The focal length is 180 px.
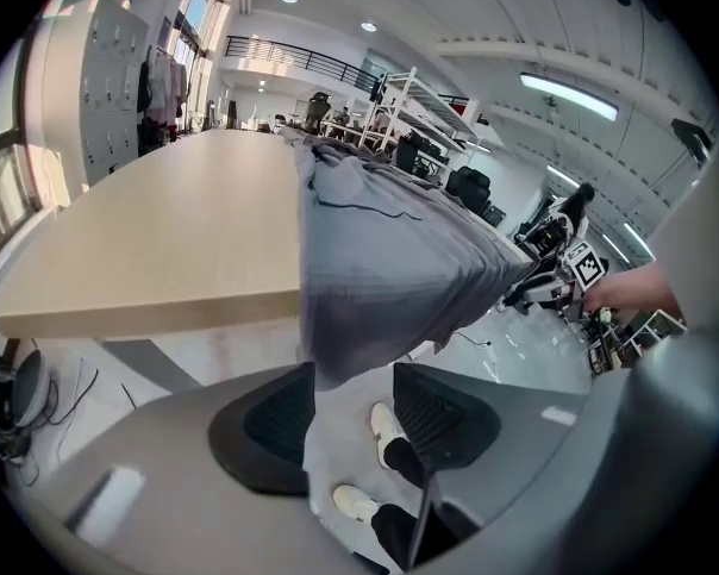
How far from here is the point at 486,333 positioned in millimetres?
1396

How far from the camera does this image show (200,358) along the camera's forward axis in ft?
1.895

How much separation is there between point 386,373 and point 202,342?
881 mm

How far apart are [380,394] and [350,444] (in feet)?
0.847

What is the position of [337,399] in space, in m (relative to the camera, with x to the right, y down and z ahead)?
(-0.090, 0.480, 0.699)

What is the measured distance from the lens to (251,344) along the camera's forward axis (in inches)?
28.49

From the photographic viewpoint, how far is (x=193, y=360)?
22.01 inches

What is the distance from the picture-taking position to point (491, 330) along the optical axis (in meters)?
1.458

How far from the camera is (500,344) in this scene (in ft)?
4.489

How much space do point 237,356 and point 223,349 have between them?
7.4 cm

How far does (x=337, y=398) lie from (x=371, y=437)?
0.222 m

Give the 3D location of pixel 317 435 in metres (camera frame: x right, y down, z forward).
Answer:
(-0.157, 0.577, 0.580)

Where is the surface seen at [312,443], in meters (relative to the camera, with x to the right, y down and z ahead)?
(-0.172, 0.600, 0.555)

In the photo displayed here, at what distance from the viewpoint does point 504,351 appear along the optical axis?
1321 millimetres

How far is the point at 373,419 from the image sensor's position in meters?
0.663

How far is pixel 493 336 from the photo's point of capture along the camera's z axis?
1.415m

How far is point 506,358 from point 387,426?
132.9cm

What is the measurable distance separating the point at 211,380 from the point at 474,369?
1501 mm
